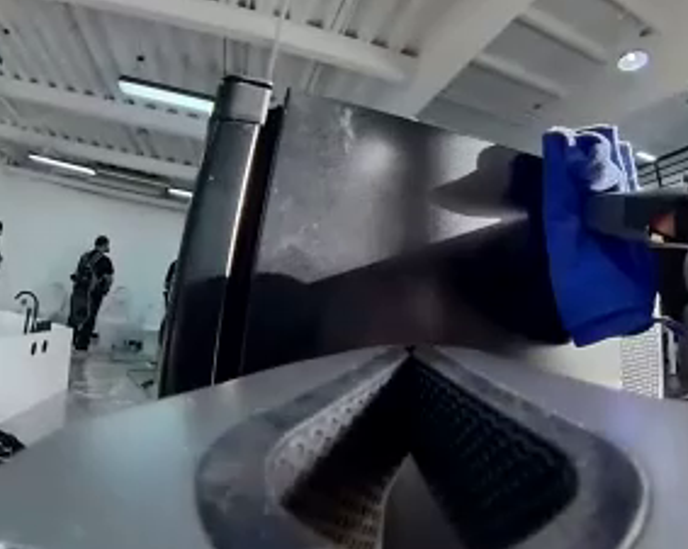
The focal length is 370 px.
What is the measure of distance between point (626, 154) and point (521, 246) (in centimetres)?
11.3

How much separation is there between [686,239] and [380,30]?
2.59 meters

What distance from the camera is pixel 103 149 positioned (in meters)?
4.15

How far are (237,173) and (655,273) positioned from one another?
25.9 cm

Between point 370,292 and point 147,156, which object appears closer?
point 370,292

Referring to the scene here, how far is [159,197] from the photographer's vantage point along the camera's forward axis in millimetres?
4500

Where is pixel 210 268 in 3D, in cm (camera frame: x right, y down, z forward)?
(-6.7, -0.1, 18.7)

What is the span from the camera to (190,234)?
187mm

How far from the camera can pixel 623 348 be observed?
0.855 ft

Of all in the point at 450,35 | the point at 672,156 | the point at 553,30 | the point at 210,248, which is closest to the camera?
the point at 210,248

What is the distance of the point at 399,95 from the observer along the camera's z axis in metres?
2.64

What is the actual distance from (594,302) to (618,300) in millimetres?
16

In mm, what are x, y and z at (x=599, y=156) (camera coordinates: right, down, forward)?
(169, -71, 198)

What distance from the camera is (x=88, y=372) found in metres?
3.66

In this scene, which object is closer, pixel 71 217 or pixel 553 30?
pixel 553 30

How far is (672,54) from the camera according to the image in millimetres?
2487

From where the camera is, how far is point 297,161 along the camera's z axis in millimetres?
198
